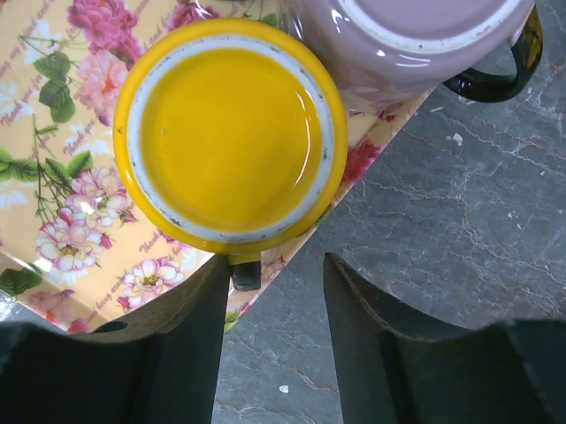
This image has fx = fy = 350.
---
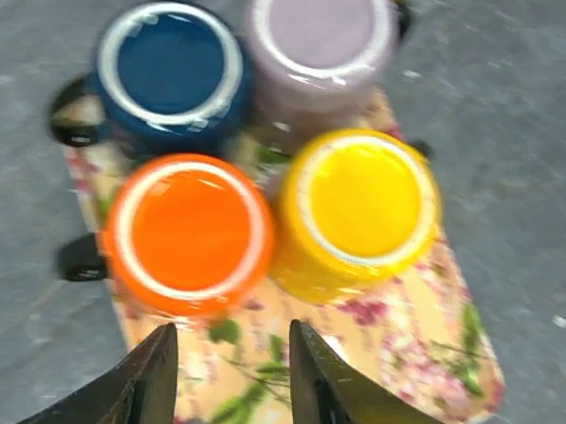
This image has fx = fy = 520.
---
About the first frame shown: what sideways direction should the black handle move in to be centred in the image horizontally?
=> Left.
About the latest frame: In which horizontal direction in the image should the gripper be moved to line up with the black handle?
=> Right.
